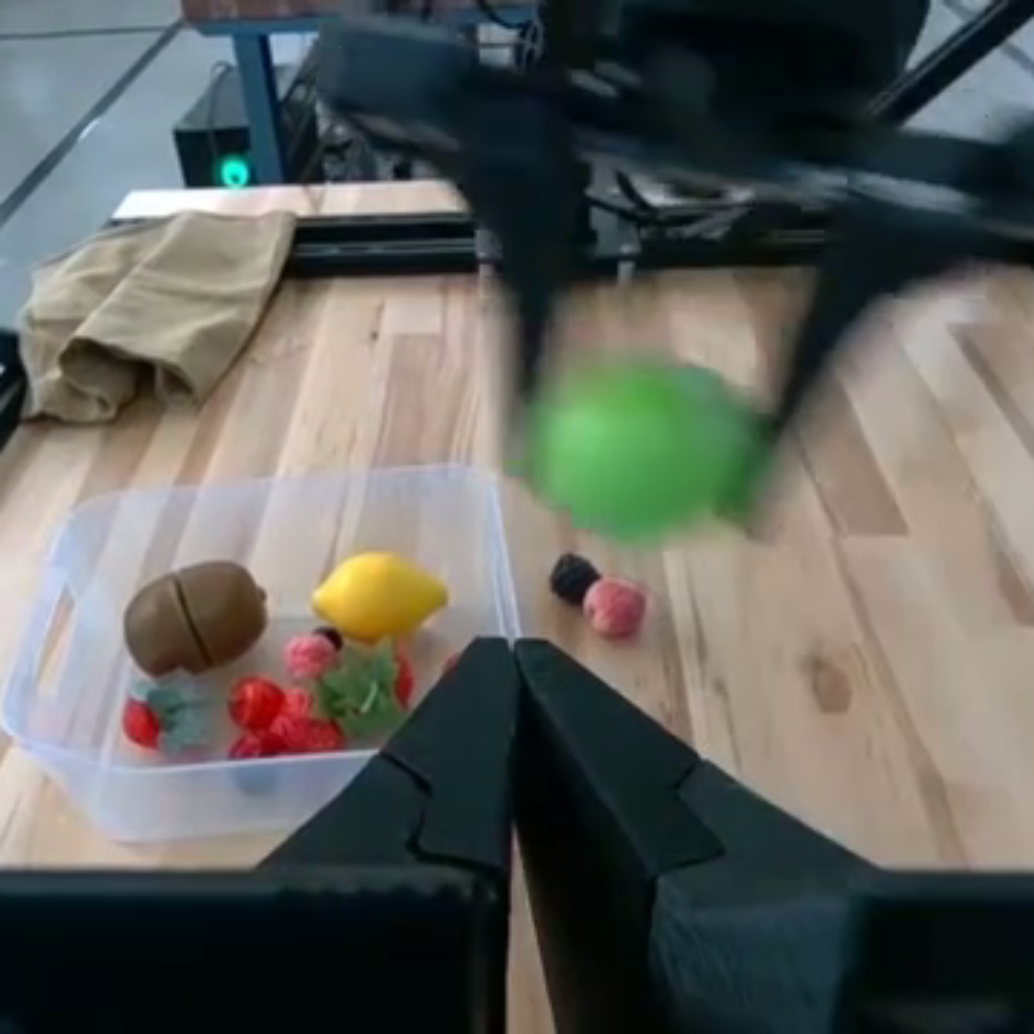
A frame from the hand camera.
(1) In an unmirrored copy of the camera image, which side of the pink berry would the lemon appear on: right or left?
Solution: left
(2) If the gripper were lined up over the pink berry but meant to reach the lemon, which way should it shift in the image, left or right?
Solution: left
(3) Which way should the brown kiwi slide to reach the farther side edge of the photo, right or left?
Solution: right
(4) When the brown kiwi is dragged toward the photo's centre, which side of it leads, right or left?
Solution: right
